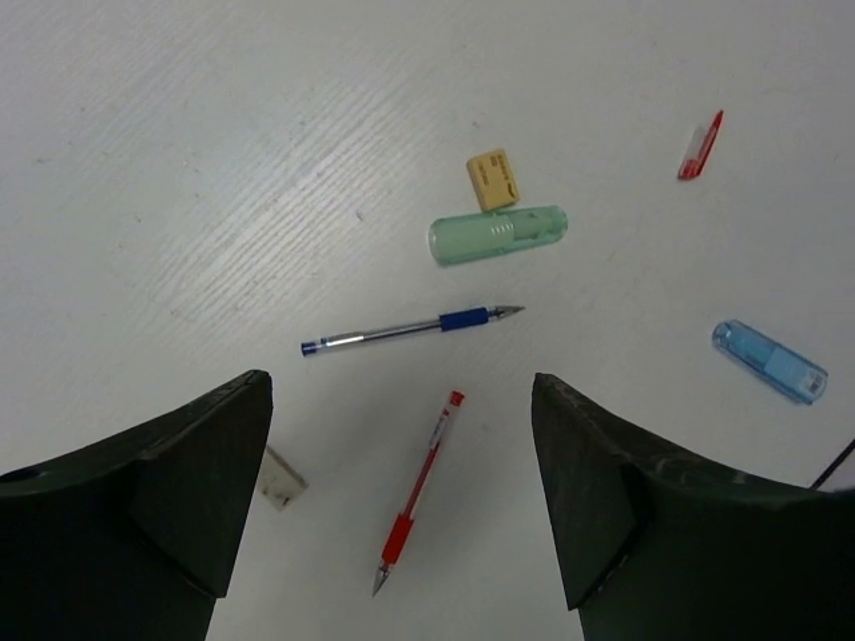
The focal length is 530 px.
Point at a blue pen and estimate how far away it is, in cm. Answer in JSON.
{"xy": [408, 327], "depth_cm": 31.9}
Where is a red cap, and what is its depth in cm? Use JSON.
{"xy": [698, 146], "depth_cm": 33.8}
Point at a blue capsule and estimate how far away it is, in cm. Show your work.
Location: (768, 362)
Edges: (713, 330), (823, 393)
Size in the image = sqrt((823 - 713)^2 + (393 - 330)^2) = 127 px
Physical size: about 8.6 cm
Distance = focal length * physical size / size in the image = 530 * 8.6 / 127 = 35.9 cm
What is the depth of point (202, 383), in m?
0.31
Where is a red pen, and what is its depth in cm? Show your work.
Location: (417, 493)
Edges: (374, 594), (456, 392)
Size in the image = sqrt((456 - 374)^2 + (594 - 392)^2) = 218 px
Physical size: about 13.8 cm
Distance = focal length * physical size / size in the image = 530 * 13.8 / 218 = 33.6 cm
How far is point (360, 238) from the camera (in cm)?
31.5
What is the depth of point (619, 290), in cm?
33.8
